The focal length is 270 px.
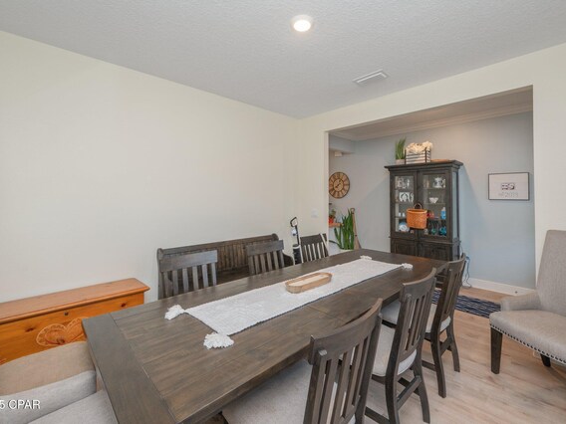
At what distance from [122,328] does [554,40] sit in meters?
3.61

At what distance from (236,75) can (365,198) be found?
12.0 feet

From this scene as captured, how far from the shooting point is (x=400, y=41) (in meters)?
2.14

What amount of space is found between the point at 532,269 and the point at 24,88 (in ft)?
19.7

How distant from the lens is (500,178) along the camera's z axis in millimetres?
3974

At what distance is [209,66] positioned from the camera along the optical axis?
8.45 feet

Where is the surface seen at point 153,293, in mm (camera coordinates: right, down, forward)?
(-1343, 847, 2883)

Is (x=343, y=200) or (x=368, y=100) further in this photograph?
(x=343, y=200)

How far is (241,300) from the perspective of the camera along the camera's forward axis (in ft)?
5.52

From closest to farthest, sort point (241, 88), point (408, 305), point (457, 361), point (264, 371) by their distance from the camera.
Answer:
point (264, 371) → point (408, 305) → point (457, 361) → point (241, 88)

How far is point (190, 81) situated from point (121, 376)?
2.79 metres

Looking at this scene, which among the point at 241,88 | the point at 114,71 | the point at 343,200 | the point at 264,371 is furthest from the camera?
the point at 343,200

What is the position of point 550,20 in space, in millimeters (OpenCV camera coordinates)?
(1878, -1346, 1893)

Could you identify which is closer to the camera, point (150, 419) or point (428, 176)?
point (150, 419)

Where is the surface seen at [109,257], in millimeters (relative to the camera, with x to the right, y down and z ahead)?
(-1616, 421, 2578)

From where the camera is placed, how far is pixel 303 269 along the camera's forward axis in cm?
240

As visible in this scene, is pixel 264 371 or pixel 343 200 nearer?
pixel 264 371

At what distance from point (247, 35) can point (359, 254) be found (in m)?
2.28

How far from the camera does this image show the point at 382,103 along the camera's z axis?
334cm

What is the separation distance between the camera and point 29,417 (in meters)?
1.17

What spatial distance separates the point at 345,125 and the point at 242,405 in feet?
11.2

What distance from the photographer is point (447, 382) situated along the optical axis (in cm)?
206

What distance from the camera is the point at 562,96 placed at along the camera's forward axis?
7.19ft
